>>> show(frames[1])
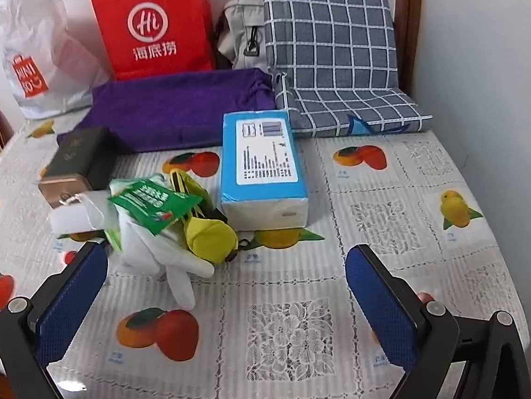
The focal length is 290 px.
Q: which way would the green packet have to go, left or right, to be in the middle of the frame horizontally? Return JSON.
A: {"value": "right"}
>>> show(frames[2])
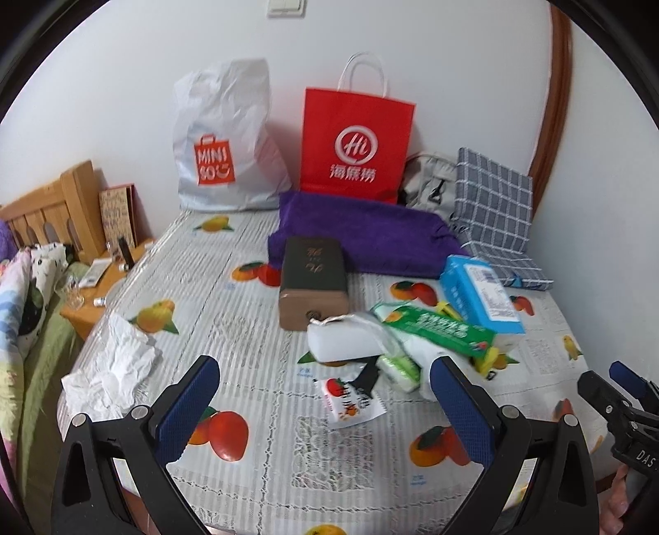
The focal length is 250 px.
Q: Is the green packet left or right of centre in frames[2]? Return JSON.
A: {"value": "right"}
